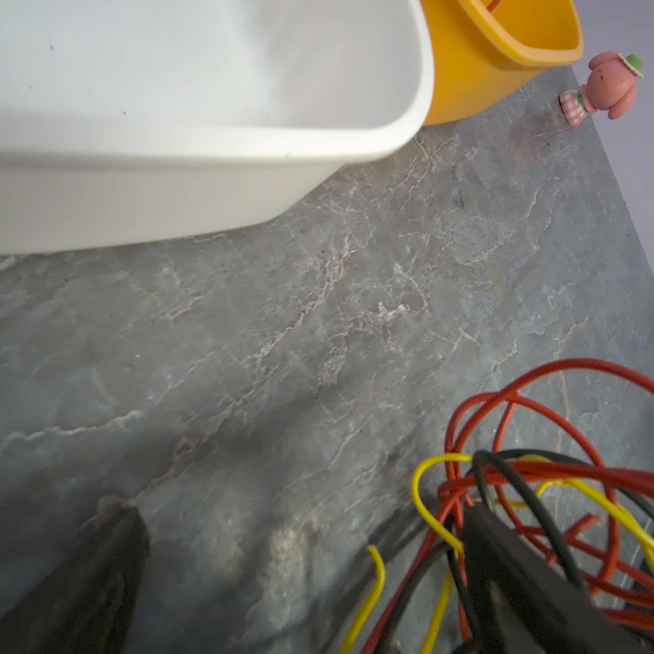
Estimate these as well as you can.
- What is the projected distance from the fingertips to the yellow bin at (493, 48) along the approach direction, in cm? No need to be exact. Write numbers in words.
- Twelve centimetres.
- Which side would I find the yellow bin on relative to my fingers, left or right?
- Right.
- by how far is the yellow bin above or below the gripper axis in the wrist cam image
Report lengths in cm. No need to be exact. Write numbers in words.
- Up eleven centimetres.
